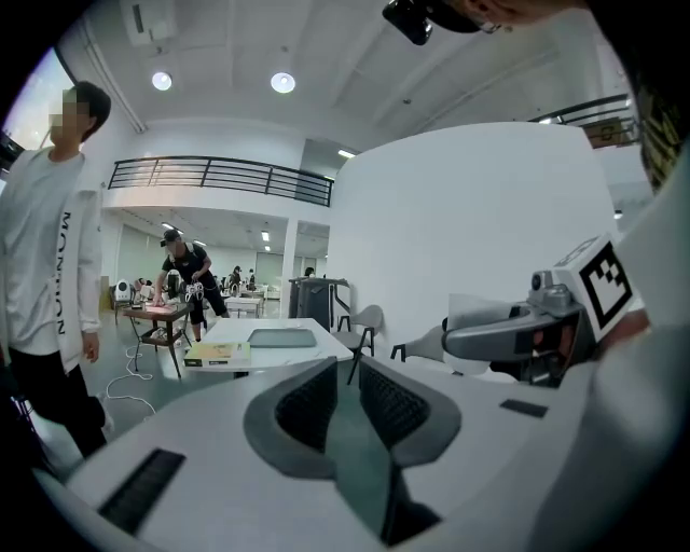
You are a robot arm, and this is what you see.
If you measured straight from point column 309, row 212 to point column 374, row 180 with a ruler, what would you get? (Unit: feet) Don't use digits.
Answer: six feet
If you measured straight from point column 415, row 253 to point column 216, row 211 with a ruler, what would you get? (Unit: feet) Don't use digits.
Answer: thirteen feet
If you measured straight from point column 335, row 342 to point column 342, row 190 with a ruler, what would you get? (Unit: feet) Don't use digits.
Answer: eleven feet
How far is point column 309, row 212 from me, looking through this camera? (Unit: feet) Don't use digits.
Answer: twelve feet
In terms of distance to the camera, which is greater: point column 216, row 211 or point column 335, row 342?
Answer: point column 216, row 211
